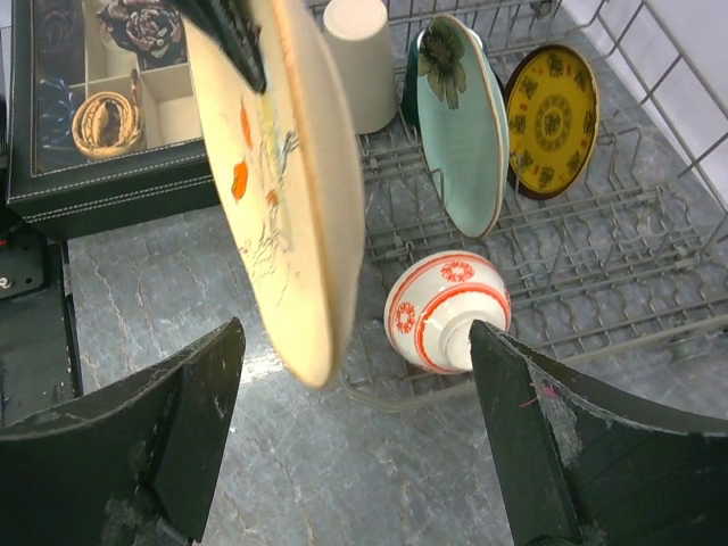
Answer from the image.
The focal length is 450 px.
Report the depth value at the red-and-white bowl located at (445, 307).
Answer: 34.7 centimetres
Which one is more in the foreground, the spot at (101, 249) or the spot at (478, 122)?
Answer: The spot at (478, 122)
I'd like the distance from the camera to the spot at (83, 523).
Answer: 6.5 centimetres
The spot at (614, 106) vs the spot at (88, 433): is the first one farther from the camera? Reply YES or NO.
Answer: YES
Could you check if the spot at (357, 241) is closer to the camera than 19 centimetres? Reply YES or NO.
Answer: YES
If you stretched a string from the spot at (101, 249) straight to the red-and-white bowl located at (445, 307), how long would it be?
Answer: 36.8 centimetres
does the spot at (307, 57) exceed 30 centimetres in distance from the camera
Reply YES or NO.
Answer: NO
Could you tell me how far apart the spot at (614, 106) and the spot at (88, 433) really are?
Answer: 65.6 centimetres
